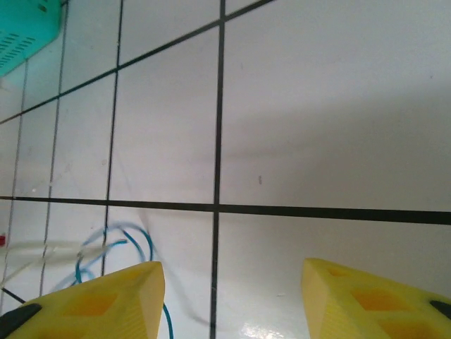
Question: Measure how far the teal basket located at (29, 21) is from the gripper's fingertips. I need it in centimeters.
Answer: 30 cm.

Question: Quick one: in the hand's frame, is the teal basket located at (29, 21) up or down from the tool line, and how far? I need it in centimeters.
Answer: 8 cm up.

